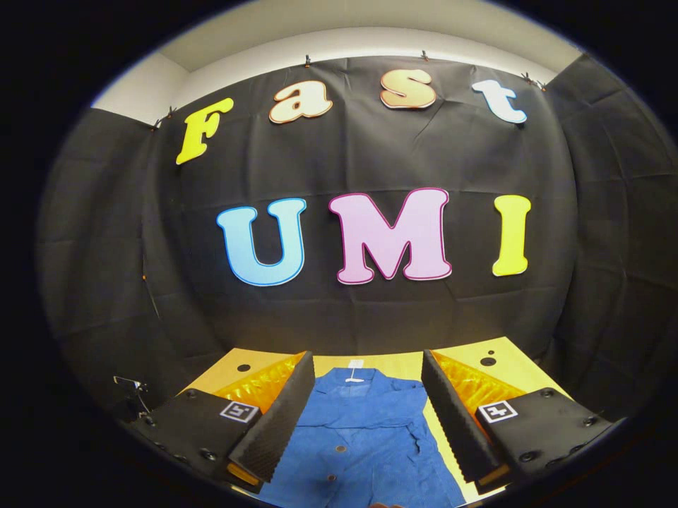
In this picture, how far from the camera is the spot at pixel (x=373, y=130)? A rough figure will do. Around 0.60 m.
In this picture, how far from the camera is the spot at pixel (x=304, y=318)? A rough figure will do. Around 0.76 m.
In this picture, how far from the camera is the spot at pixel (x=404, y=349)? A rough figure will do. Around 0.73 m.
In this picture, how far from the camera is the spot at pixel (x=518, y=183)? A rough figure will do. Around 0.55 m.
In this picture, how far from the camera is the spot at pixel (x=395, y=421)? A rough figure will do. Around 0.37 m.
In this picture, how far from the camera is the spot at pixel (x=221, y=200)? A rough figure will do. Around 0.71 m.
